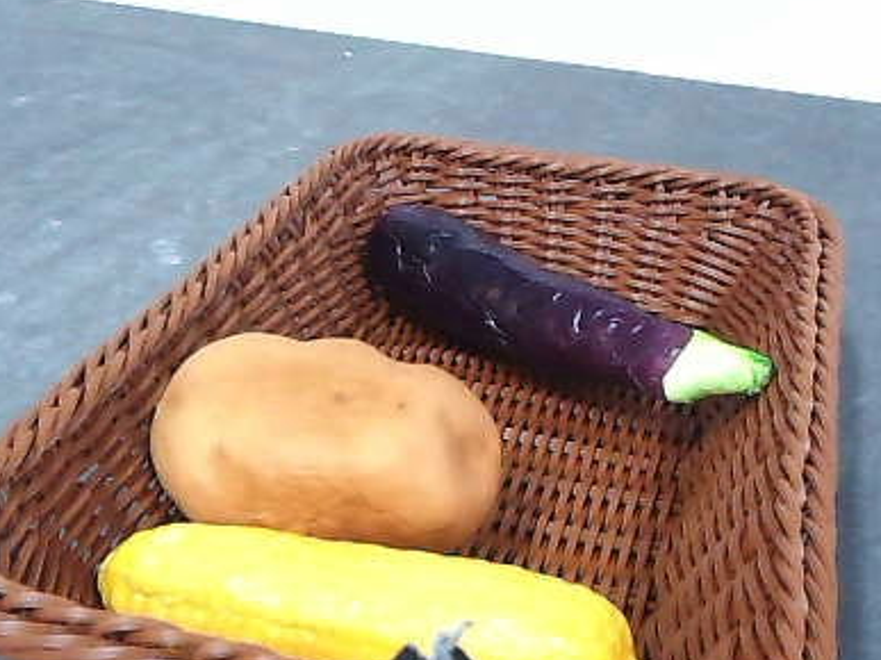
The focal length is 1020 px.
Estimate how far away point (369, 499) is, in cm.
24.5
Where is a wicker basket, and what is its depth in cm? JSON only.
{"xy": [768, 497], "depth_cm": 24.6}
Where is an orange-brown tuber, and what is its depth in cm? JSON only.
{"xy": [324, 440], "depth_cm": 24.5}
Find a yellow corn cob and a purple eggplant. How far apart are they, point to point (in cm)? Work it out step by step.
Yellow corn cob: pixel (381, 611), depth ≈ 22.1 cm
Purple eggplant: pixel (529, 308), depth ≈ 33.9 cm
Difference in the image plane ≈ 9.4 cm
Depth difference = 33.9 − 22.1 = 11.8 cm
Straight-line distance = √(difference in the image plane² + depth difference²) = √(9.4² + 11.8²) = 15.1 cm
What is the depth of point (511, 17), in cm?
71.1
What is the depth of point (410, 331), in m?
0.388
